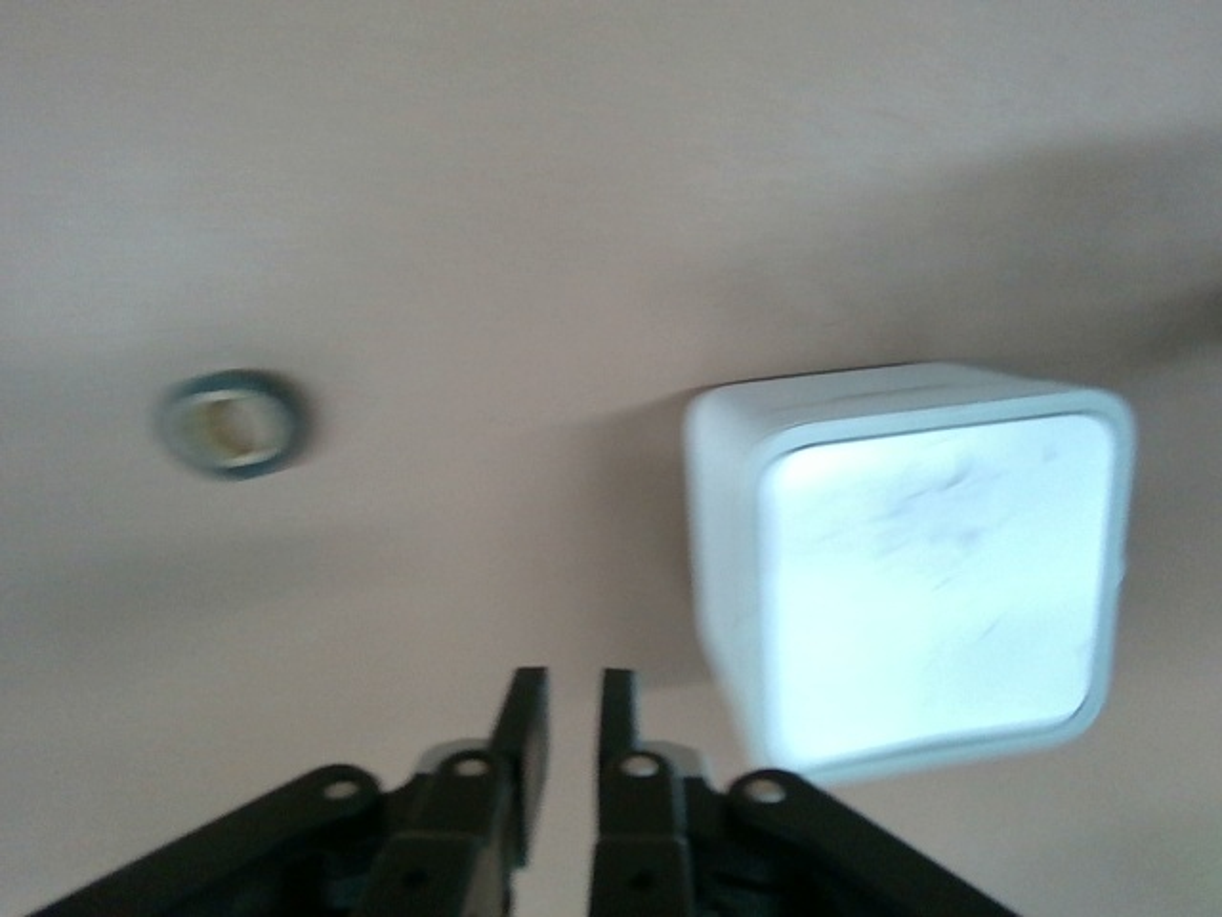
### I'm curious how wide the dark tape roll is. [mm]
70 mm

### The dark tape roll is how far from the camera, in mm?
340 mm

